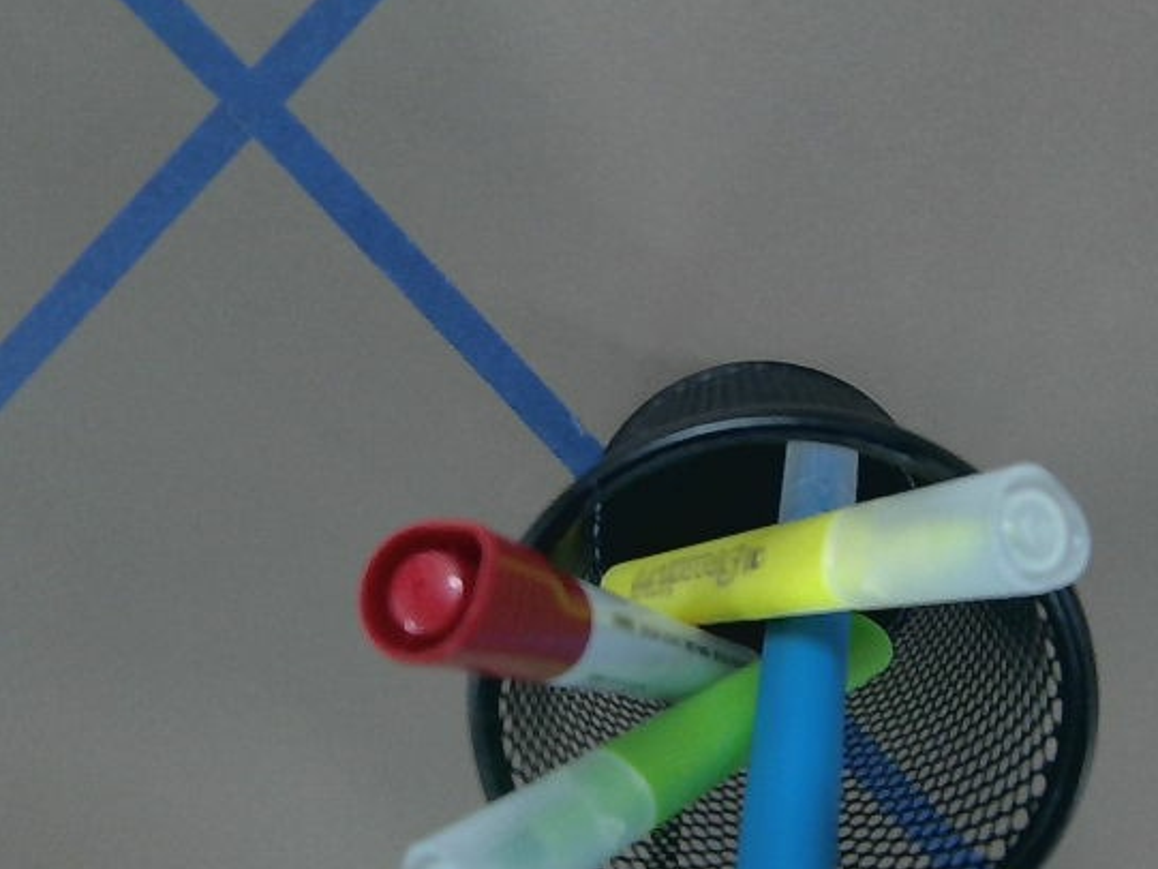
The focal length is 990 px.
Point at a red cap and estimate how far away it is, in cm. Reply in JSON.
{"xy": [452, 596], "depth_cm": 10.5}
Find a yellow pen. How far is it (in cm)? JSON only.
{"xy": [989, 534], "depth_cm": 11.9}
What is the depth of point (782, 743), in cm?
15.1
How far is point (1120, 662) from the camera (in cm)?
23.7
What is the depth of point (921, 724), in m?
0.20
